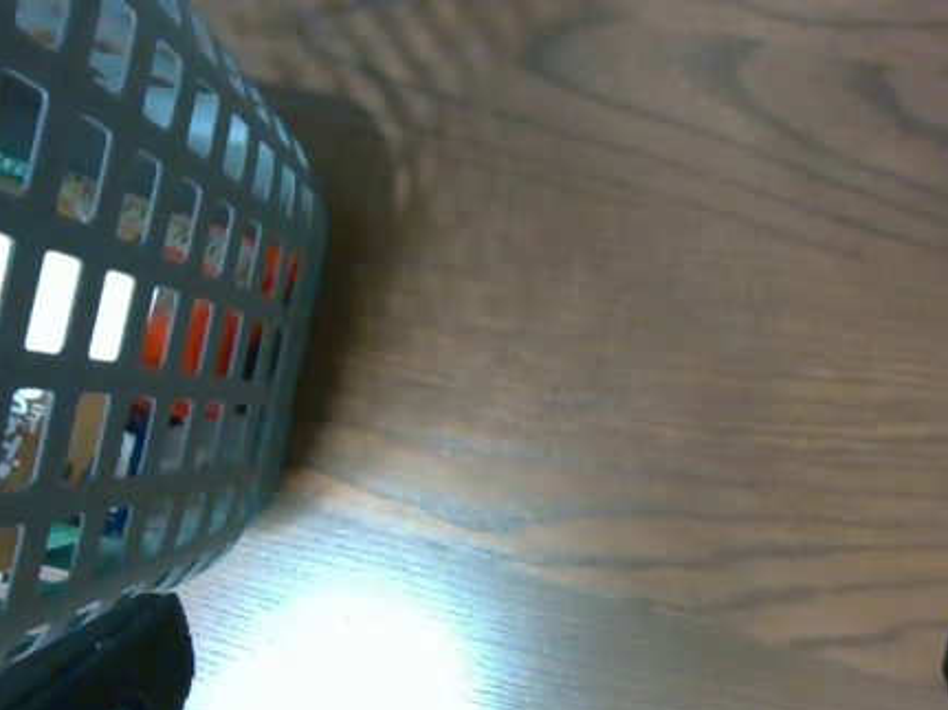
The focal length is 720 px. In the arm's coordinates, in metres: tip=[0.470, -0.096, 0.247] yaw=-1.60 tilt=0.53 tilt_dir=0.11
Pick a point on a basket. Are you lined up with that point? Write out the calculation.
Basket: at (102, 212)
Where the gripper would land: (617, 514)
Offset right in the image: about -0.136 m
Offset up in the image: about 0.092 m
Image right, in the arm's axes = (cos(yaw), sin(yaw)) = (cos(-1.60), sin(-1.60)) = (-0.029, -1.000)
Image up, in the arm's axes = (-sin(yaw), cos(yaw)) = (1.000, -0.029)
Move = offset right * image right + offset up * image up = -0.136 * (-0.029, -1.000) + 0.092 * (1.000, -0.029) = (0.096, 0.133) m
Goal = tip + move = (0.470, -0.096) + (0.096, 0.133) = (0.566, 0.037) m
Distance to move = sqrt(0.096^2 + 0.133^2) = 0.164 m
Lined up (within 0.02 m)? 0.164 >= 0.02, so no
